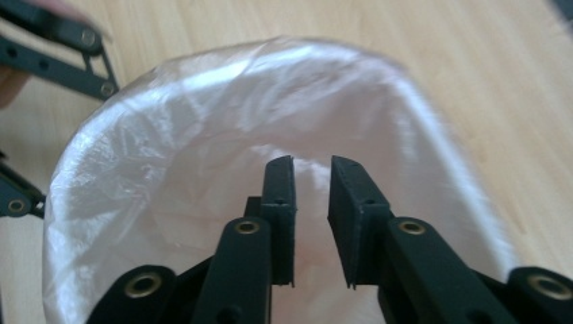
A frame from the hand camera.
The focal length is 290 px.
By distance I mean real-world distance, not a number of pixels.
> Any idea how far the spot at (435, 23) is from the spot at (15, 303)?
It's about 0.454 m.
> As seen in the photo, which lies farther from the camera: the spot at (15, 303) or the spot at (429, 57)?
The spot at (429, 57) is farther.
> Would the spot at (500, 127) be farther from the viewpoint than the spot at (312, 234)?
yes
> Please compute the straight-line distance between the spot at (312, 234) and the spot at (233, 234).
Looks like 0.174 m.
